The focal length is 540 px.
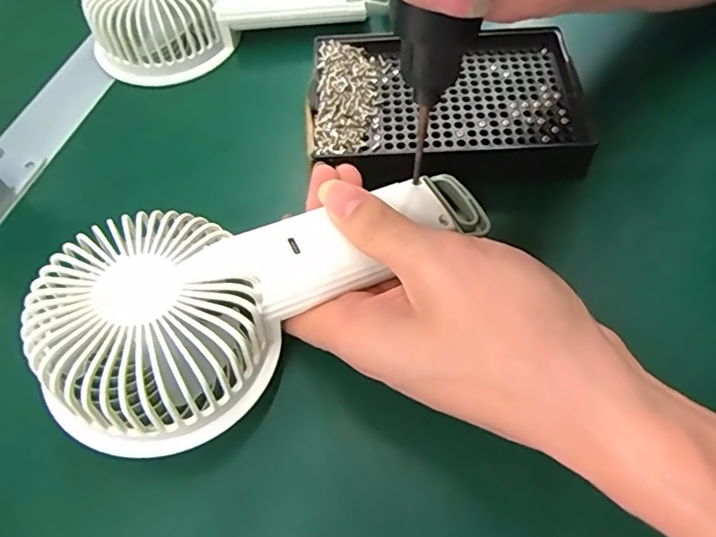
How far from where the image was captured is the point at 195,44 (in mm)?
320

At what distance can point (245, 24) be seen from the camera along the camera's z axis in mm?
326

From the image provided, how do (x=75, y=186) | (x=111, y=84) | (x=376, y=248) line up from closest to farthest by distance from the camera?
1. (x=376, y=248)
2. (x=75, y=186)
3. (x=111, y=84)

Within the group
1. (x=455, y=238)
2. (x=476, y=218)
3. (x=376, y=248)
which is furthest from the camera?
(x=476, y=218)

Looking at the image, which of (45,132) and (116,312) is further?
(45,132)

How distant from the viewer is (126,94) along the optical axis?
0.323m

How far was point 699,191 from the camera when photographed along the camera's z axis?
0.880ft

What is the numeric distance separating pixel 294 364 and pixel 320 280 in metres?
0.049

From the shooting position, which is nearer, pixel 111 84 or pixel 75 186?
pixel 75 186

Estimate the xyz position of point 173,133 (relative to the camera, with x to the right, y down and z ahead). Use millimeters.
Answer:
(-109, -79, 317)

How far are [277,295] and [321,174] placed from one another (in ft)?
0.251

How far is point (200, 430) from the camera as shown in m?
0.194

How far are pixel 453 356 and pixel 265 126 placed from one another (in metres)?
0.222

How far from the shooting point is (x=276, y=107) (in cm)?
33.4

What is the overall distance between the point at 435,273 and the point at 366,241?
0.039 meters

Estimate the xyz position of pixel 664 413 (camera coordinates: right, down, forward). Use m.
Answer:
(0.088, 0.041, 0.154)

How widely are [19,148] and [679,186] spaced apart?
0.357 meters

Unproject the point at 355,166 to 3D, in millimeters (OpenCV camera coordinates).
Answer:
(-1, -49, 259)

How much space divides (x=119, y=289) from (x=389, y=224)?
3.81 inches

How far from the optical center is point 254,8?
321 millimetres

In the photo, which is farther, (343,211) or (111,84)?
(111,84)

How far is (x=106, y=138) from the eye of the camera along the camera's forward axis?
310 mm

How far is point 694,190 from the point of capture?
10.59 inches
